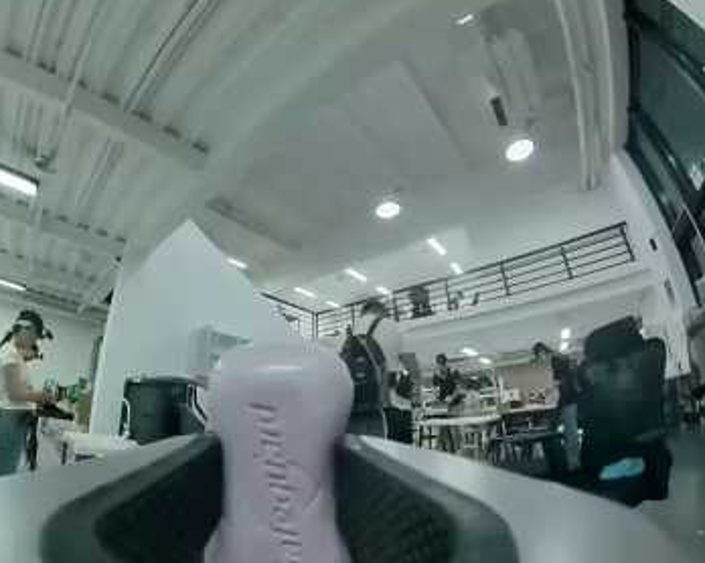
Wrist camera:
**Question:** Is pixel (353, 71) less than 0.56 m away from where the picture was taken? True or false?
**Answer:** false

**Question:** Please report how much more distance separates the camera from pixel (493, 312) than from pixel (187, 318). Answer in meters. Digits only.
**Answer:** 2.28

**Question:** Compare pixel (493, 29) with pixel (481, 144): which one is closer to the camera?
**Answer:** pixel (493, 29)

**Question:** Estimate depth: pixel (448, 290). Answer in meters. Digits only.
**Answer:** 6.40

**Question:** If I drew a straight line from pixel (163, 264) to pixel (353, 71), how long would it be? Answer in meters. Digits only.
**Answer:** 3.06

